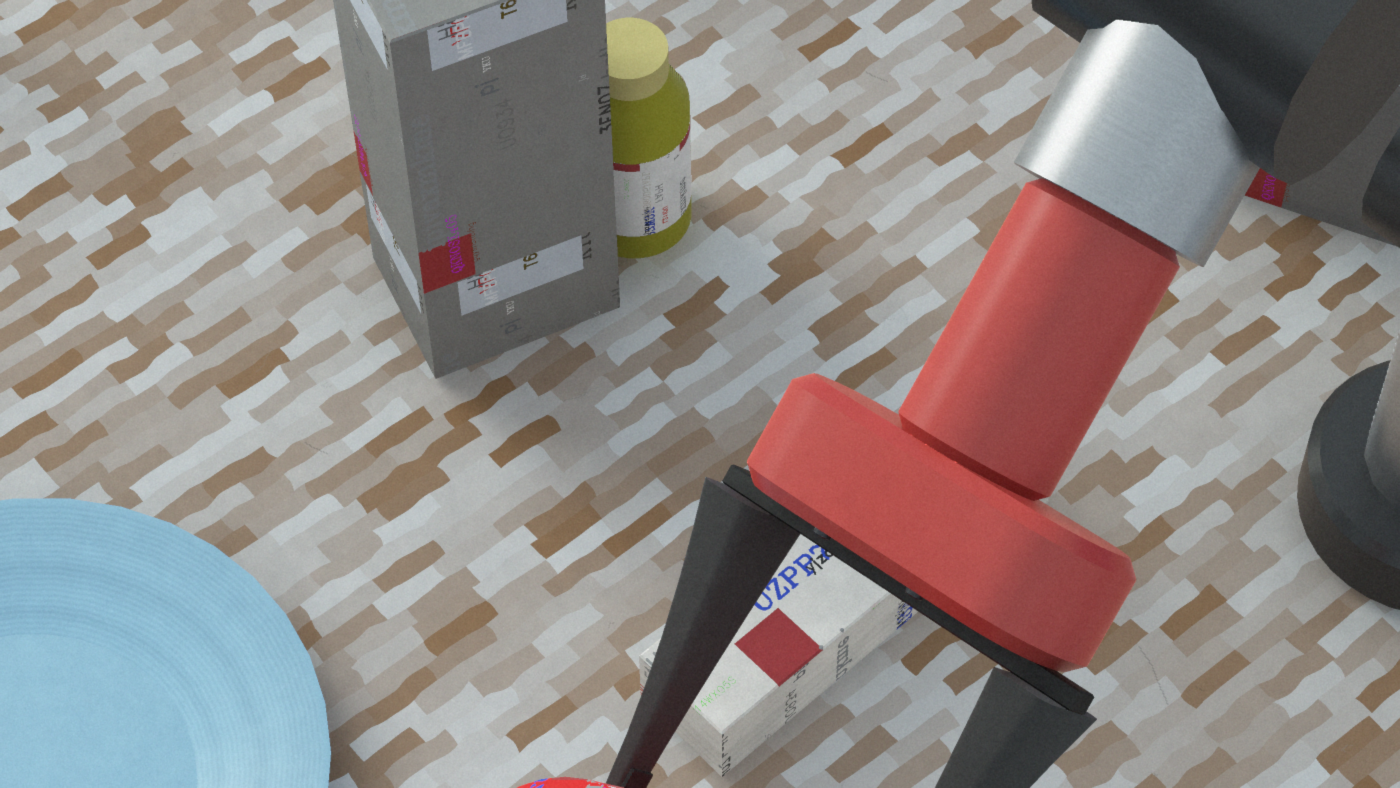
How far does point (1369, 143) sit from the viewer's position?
4.152ft

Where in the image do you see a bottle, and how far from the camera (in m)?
(648, 140), 1.248 m

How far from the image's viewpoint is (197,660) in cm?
119.8

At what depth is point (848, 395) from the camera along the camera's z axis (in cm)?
87.0

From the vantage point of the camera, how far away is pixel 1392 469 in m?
1.19

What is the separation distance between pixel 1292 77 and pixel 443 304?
0.50 metres

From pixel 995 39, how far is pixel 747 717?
1.158 feet

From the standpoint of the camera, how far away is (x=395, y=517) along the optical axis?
1243mm

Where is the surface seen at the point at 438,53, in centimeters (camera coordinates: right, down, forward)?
(-9.0, -11.7, 112.1)

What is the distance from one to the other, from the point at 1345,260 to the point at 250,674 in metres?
0.46

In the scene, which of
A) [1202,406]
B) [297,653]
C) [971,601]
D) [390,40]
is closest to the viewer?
[971,601]

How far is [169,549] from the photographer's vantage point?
121.5 cm

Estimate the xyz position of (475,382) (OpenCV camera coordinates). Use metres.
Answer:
(-0.088, -0.004, 1.276)

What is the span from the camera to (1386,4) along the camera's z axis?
2.695ft

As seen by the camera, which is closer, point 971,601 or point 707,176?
point 971,601

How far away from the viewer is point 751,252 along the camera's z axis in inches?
51.56

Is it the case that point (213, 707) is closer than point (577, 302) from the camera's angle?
Yes

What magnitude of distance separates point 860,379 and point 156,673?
293mm
